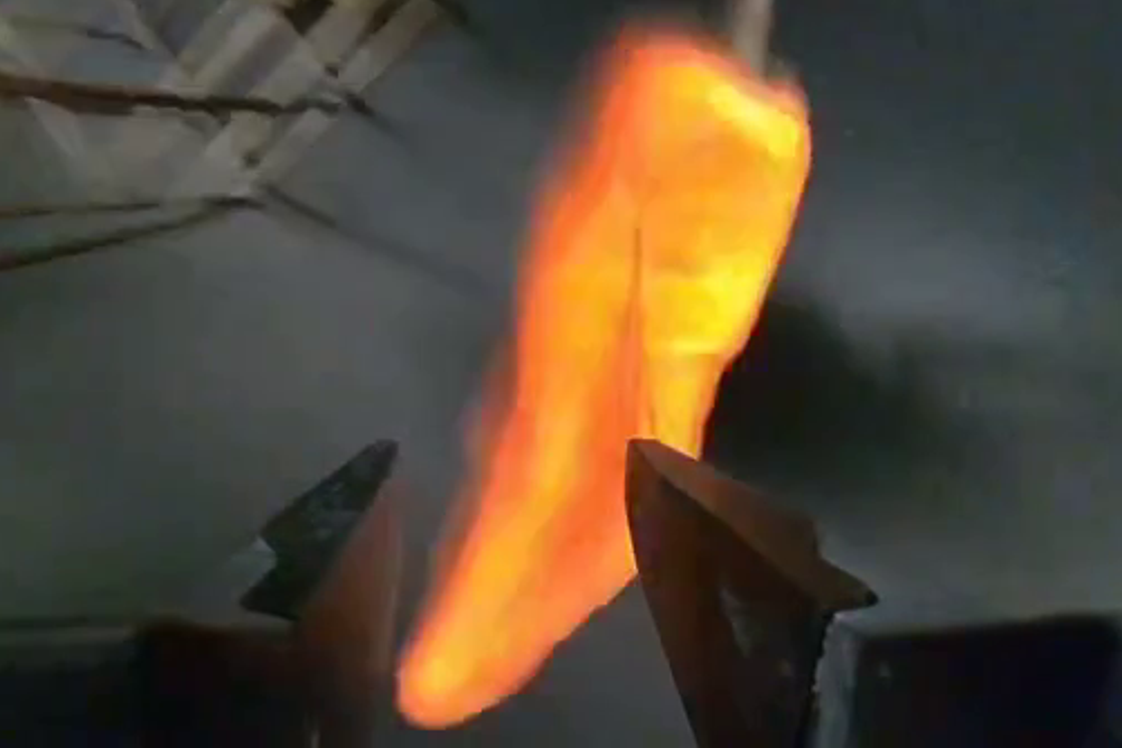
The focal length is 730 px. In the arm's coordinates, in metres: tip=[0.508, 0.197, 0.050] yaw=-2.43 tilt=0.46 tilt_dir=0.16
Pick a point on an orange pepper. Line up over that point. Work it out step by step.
Orange pepper: pixel (648, 278)
Spot straight below the gripper: (553, 447)
Gap right in the image ~ 0.014 m
Gap up in the image ~ 0.028 m
Image right, in the arm's axes = (cos(yaw), sin(yaw)) = (cos(-2.43), sin(-2.43)) = (-0.757, -0.653)
Image up, in the arm's axes = (-sin(yaw), cos(yaw)) = (0.653, -0.757)
Move = gap right * image right + gap up * image up = 0.014 * (-0.757, -0.653) + 0.028 * (0.653, -0.757) = (0.008, -0.030) m
Goal = tip + move = (0.508, 0.197) + (0.008, -0.030) = (0.516, 0.167) m
Distance to move = sqrt(0.008**2 + (-0.030)**2) = 0.031 m
Lined up to begin with (within 0.02 m)? 0.031 >= 0.02, so no
